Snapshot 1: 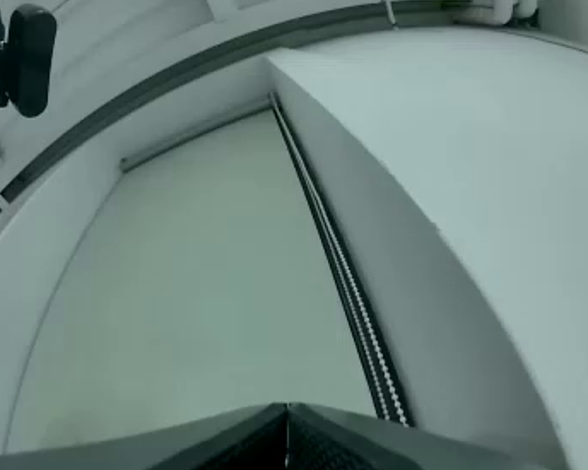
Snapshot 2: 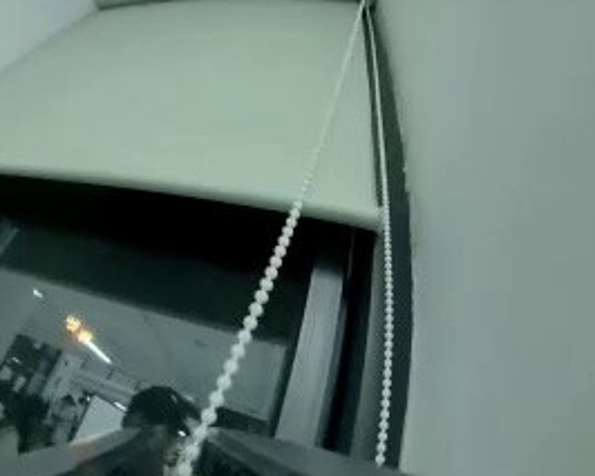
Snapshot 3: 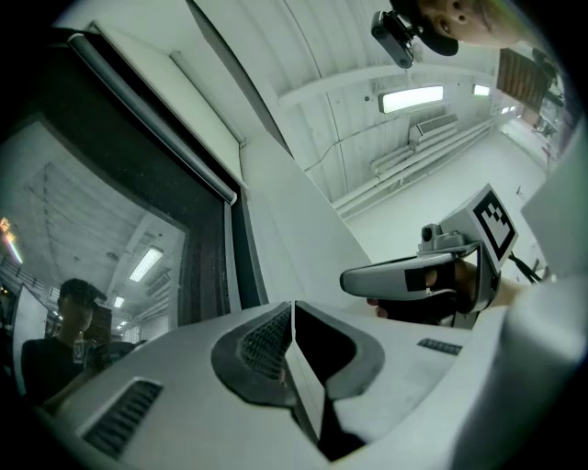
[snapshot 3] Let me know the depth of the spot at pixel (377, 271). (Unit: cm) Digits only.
10.4
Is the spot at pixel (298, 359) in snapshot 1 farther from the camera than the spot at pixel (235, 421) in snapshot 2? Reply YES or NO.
YES
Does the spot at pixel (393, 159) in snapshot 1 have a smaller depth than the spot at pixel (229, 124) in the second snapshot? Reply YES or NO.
YES
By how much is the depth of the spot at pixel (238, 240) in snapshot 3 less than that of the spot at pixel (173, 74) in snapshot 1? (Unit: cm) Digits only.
61.1
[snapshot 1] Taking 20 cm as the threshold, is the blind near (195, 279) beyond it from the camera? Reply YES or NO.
YES
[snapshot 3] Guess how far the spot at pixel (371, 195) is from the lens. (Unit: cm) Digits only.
141.1
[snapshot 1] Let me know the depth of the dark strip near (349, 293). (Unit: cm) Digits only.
34.8
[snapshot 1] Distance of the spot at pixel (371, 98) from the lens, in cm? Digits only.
25.6
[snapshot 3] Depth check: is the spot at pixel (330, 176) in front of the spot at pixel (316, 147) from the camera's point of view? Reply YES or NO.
NO
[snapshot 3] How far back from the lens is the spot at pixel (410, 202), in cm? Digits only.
144.2
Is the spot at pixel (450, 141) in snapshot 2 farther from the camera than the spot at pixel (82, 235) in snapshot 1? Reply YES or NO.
NO
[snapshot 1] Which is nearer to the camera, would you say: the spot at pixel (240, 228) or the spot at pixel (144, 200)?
spot at pixel (240, 228)
